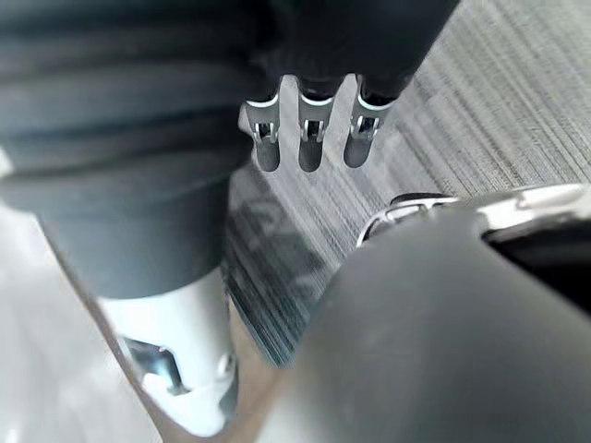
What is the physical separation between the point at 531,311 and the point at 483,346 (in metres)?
0.020

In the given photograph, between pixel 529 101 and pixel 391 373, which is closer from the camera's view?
pixel 391 373

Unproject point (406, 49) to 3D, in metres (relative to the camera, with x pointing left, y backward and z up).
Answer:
(-0.030, -0.071, 0.047)

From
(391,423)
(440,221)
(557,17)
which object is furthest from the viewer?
(557,17)

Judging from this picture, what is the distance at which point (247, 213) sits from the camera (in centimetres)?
58.6

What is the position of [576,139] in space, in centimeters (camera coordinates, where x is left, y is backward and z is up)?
(-48.7, -46.1, 15.6)

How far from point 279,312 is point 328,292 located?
0.486m

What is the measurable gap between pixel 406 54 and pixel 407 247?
0.067m

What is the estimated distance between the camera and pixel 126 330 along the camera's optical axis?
0.070 meters

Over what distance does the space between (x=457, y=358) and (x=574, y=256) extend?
0.104 meters

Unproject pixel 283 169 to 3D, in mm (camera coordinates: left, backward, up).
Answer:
(8, -566, 128)

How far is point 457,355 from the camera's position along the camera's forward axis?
74 mm

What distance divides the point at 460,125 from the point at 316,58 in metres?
0.541

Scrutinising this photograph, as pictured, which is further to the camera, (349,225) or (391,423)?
(349,225)

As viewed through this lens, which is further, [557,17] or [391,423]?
[557,17]

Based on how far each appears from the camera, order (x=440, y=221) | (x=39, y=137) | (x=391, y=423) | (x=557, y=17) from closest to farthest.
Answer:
1. (x=39, y=137)
2. (x=391, y=423)
3. (x=440, y=221)
4. (x=557, y=17)

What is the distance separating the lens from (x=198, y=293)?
0.070 m

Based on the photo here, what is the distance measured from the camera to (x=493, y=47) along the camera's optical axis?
1.566ft

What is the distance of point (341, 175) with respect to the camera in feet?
1.781

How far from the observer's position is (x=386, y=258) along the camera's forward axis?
110mm

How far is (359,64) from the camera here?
73 millimetres

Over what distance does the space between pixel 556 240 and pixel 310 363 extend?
134 millimetres

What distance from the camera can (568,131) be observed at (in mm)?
463
